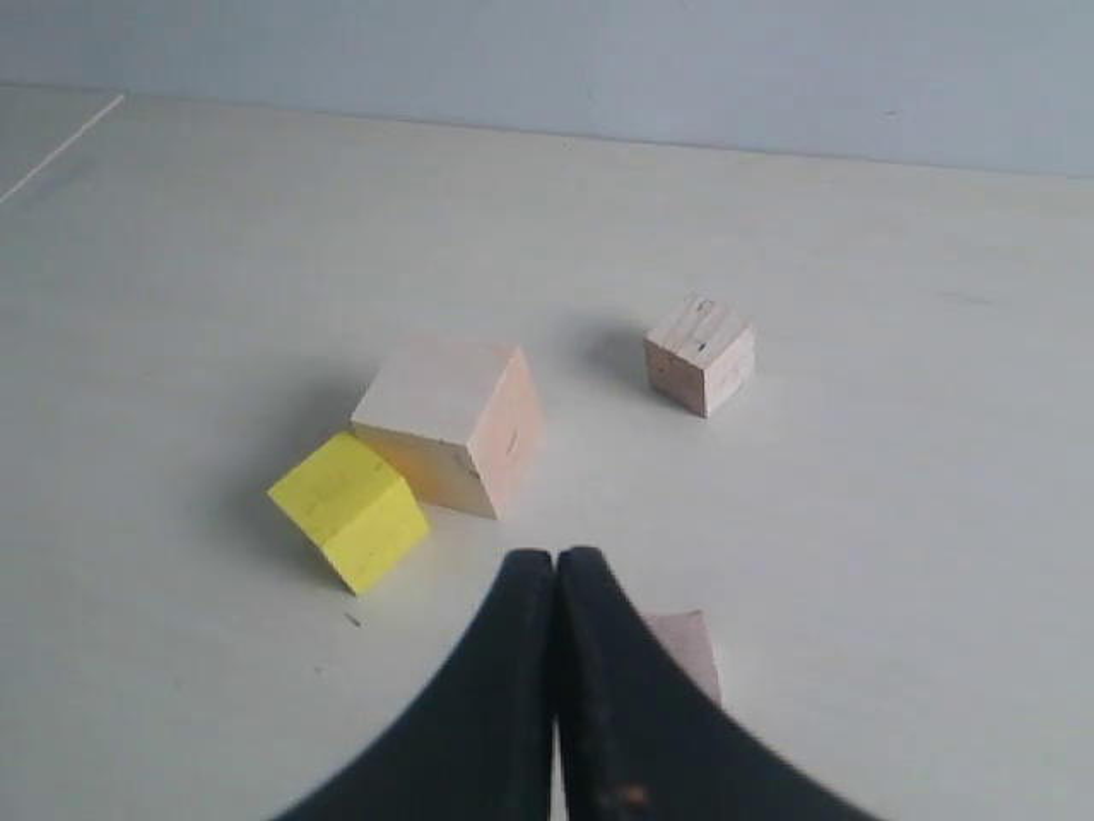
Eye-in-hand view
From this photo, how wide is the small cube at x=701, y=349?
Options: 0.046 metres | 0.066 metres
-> 0.066 metres
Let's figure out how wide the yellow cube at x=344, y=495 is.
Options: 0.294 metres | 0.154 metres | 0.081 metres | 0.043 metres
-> 0.081 metres
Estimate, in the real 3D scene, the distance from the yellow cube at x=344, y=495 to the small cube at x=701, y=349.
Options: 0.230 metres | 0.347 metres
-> 0.230 metres
